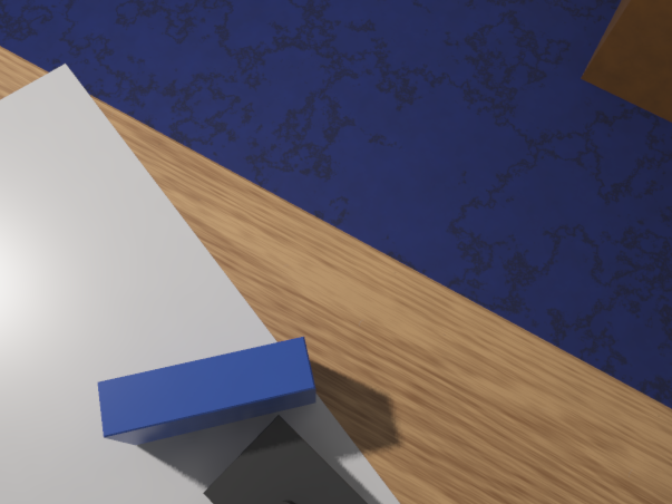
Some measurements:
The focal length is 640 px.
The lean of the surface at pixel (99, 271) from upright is 90 deg.
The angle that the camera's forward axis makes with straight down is 21 deg.
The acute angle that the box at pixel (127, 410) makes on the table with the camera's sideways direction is 13 deg.
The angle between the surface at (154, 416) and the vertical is 90 deg.
